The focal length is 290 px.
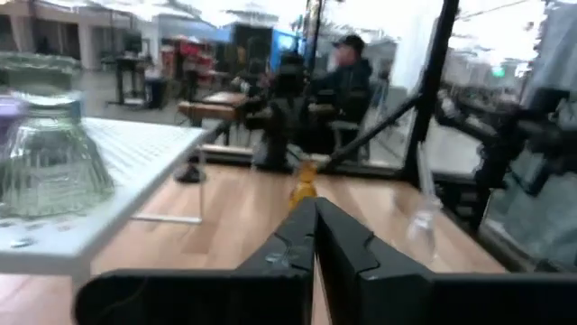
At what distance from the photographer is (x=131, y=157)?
294 mm

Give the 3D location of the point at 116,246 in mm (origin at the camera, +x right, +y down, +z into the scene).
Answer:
(-244, 115, 406)

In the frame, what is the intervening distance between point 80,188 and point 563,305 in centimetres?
25.1

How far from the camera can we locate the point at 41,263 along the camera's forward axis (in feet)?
0.537

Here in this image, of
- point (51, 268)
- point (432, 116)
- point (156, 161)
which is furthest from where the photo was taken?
point (432, 116)

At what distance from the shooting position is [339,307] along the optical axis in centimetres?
7.5

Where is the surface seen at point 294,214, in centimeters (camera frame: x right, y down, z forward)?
(0.1, 1.5, 8.9)

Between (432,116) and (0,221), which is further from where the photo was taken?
(432,116)

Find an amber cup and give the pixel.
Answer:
(303,184)

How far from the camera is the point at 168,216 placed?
498 mm

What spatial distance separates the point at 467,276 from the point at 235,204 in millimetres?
563

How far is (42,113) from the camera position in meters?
0.202

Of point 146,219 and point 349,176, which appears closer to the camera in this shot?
point 146,219

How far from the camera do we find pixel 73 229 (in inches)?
7.20

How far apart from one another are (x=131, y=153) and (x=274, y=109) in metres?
0.345

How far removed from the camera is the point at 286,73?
58.6 cm

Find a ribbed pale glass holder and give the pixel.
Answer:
(50,162)

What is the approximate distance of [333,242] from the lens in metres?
0.077

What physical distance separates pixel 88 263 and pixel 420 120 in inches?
31.72
